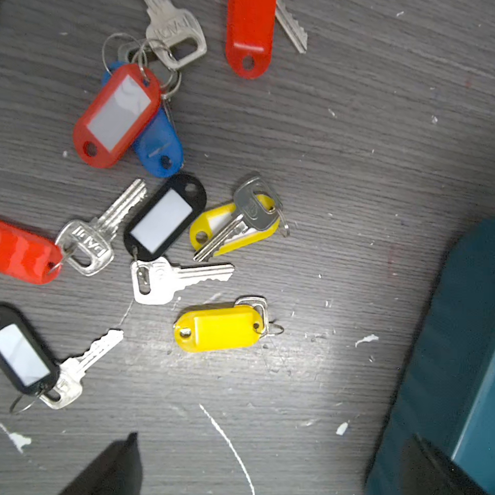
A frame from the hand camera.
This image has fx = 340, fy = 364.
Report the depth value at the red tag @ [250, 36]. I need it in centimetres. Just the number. 15.7
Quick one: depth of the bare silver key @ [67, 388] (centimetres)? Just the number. 18.2
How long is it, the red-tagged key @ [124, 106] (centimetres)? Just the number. 4.8
